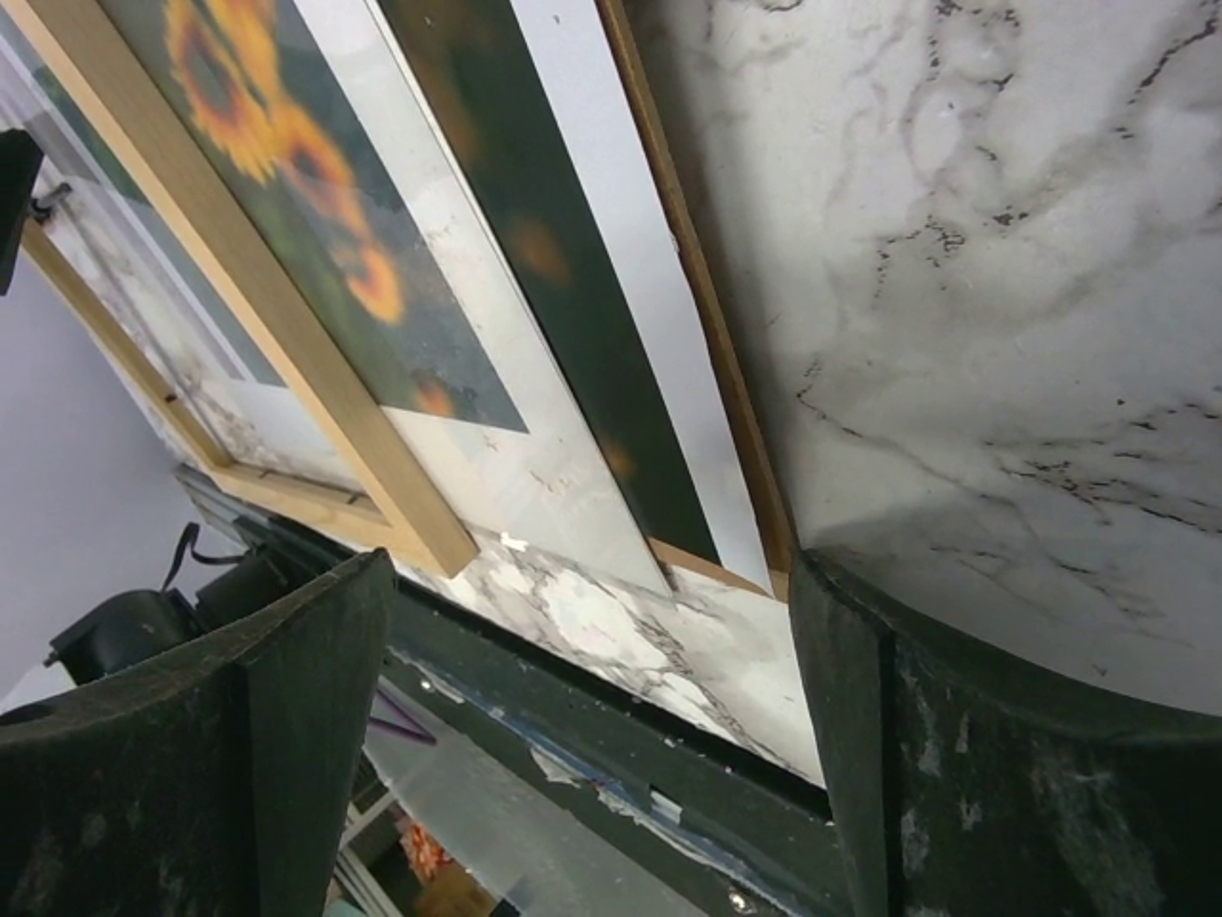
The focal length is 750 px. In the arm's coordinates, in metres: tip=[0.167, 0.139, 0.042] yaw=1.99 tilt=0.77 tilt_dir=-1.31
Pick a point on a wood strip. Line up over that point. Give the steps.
Wood strip: at (73, 37)
Spot straight below the gripper: (668, 496)
Gap right in the image ≈ -0.180 m
Gap up in the image ≈ 0.068 m
Image right, in the arm's axes = (cos(yaw), sin(yaw)) = (cos(1.99), sin(1.99)) = (-0.407, 0.913)
Image up, in the arm's axes = (-sin(yaw), cos(yaw)) = (-0.913, -0.407)
Move = gap right × image right + gap up × image up = -0.180 × (-0.407, 0.913) + 0.068 × (-0.913, -0.407) = (0.011, -0.192) m
New position = tip + move = (0.167, 0.139) + (0.011, -0.192) = (0.178, -0.053) m
Length of the move = √(0.011² + (-0.192)²) = 0.192 m
Lined up to begin with (within 0.02 m)? 0.192 ≥ 0.02, so no
